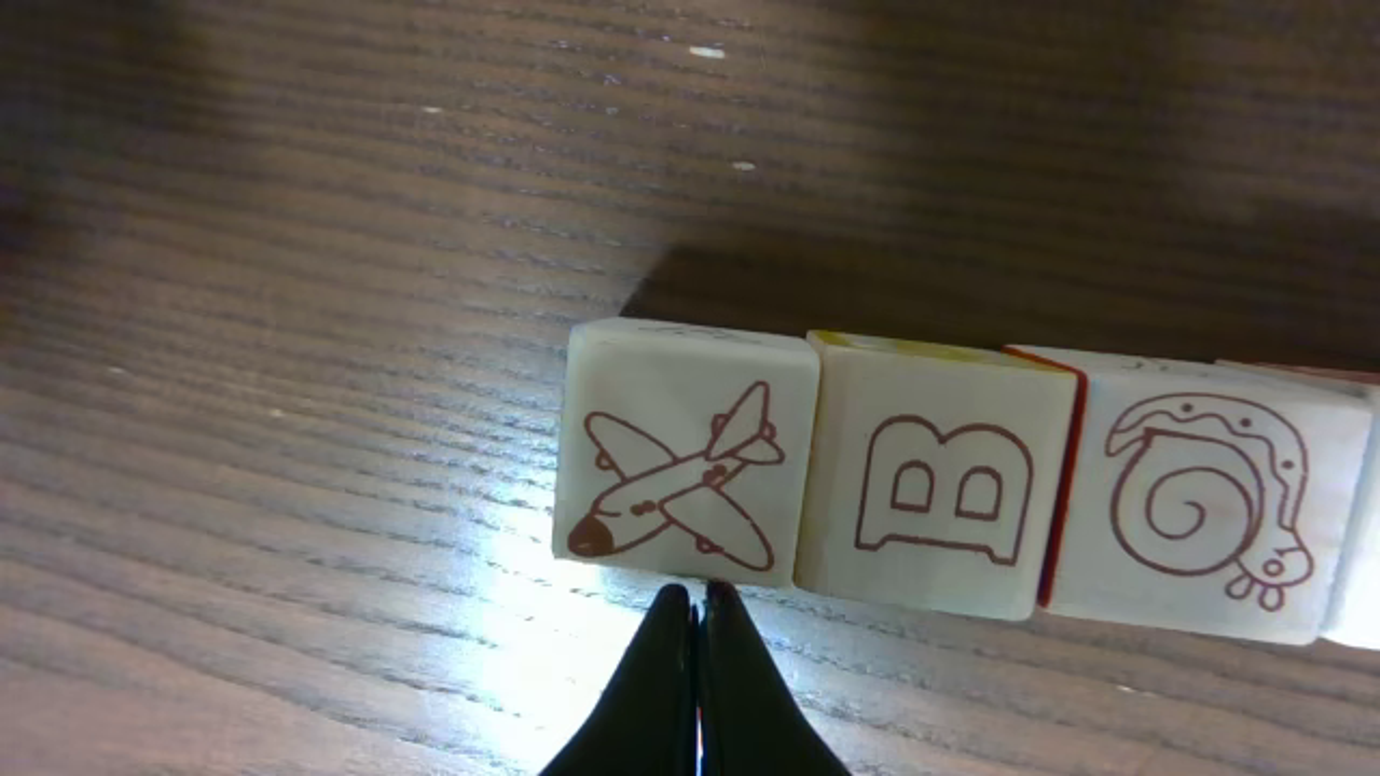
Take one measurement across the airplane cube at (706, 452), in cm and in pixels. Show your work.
Real size ≈ 2.9 cm
Edges: (562, 436), (808, 465)
Size in pixels = sqrt((808 - 562)^2 + (465 - 436)^2) = 248 px
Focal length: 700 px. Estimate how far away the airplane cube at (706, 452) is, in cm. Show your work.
Depth = focal length * real size / size in pixels = 700 * 2.9 / 248 = 8.2 cm
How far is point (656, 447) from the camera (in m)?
0.083
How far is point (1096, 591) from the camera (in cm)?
8.1
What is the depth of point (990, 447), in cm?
7.9
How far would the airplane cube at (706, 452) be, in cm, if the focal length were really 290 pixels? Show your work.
Depth = focal length * real size / size in pixels = 290 * 2.9 / 248 = 3.4 cm
